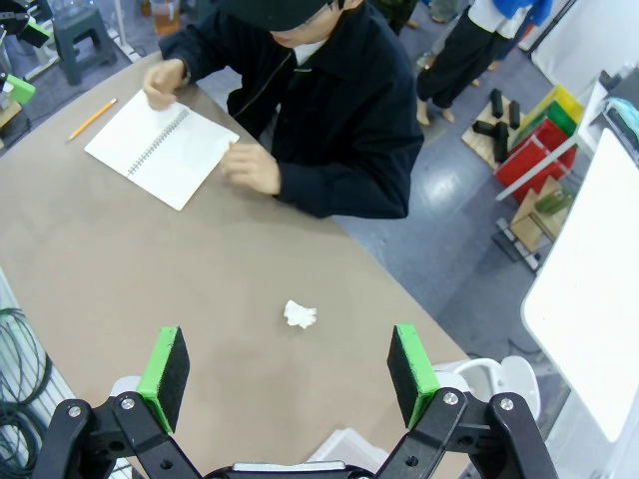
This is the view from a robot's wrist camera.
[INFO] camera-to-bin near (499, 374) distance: 53 cm.
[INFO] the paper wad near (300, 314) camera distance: 63 cm.
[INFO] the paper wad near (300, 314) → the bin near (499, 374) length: 36 cm.
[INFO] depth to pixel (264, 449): 55 cm.
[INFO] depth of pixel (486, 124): 213 cm.
